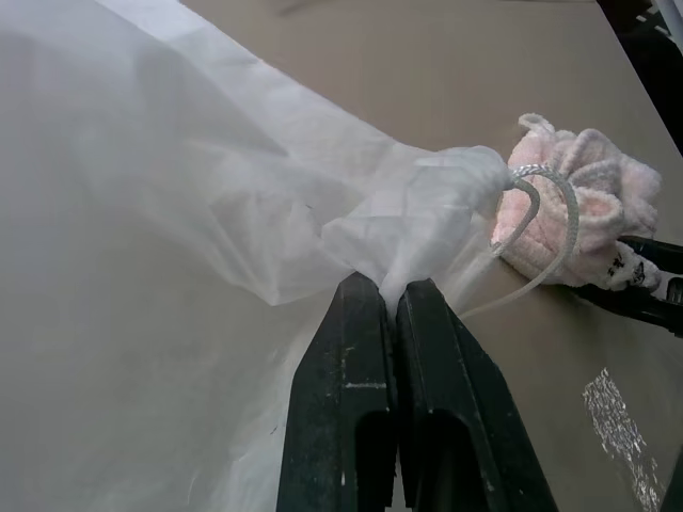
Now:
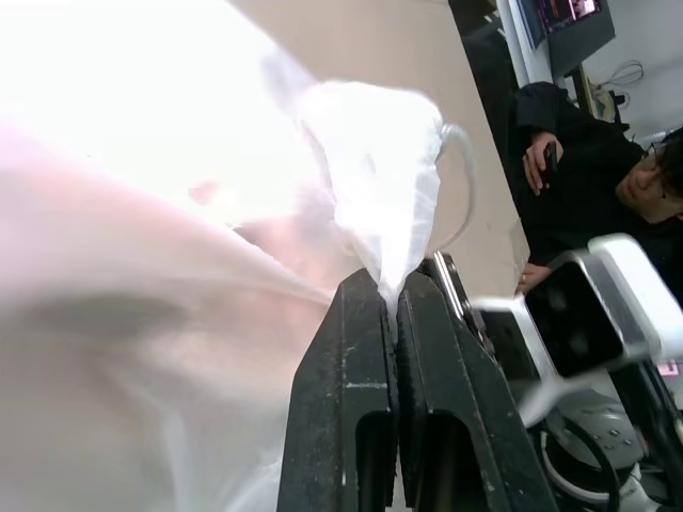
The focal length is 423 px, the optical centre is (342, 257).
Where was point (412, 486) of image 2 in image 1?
on the gripper
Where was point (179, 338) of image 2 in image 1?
hidden
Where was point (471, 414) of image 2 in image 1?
on the gripper
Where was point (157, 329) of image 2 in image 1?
hidden
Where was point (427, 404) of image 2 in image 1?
on the gripper
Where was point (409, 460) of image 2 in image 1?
on the gripper
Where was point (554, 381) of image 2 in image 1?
out of view
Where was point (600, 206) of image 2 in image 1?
out of view
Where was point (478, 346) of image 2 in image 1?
on the gripper
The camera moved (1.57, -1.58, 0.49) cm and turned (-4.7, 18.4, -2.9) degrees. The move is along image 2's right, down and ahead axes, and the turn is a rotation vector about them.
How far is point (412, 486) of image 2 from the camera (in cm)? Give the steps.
Same point in image 1: it moves with the camera, so can't triangulate
Depth by eye ≈ 6.5 cm
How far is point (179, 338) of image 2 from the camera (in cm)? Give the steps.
Same point in image 1: hidden, so can't triangulate
Depth by eye ≈ 12.4 cm
